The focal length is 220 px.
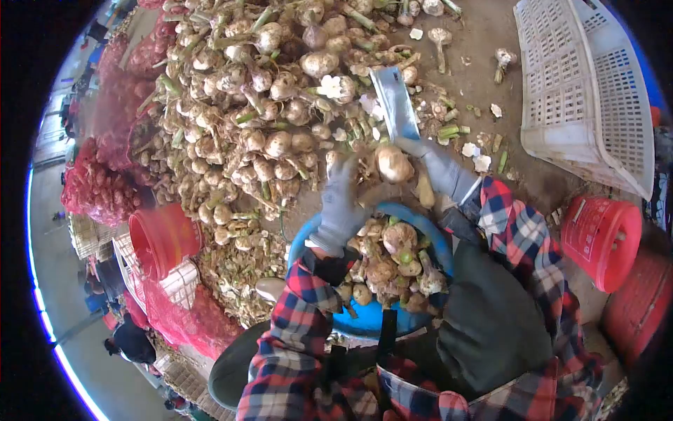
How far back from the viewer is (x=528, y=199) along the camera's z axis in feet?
1.503

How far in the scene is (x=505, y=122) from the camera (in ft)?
1.376

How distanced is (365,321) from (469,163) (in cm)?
48.7

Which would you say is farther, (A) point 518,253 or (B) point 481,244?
(B) point 481,244

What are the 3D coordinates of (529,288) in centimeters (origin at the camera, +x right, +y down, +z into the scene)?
(20.5, 9.1, 18.1)

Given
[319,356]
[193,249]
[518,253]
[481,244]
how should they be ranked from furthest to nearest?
[193,249] > [481,244] > [319,356] > [518,253]

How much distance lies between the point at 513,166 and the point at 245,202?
790mm

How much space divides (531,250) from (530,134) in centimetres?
35.5

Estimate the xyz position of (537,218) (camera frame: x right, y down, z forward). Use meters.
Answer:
(0.264, 0.010, 0.230)

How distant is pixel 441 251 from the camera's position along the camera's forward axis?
404 millimetres

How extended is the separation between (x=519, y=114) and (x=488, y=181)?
0.363m

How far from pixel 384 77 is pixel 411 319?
524 millimetres

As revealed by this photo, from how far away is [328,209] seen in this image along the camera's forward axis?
0.967 ft

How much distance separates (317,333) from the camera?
0.280 m

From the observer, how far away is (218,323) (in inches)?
25.75

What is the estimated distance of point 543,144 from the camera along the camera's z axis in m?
0.316

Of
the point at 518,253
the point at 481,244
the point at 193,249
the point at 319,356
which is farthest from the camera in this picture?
the point at 193,249

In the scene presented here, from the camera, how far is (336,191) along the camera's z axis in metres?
0.286

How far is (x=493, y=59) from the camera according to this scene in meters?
0.373

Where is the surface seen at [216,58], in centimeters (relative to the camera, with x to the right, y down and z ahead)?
(-28.5, -31.1, 28.4)

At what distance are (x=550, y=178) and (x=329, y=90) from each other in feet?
2.020

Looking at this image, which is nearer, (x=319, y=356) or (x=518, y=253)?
(x=518, y=253)
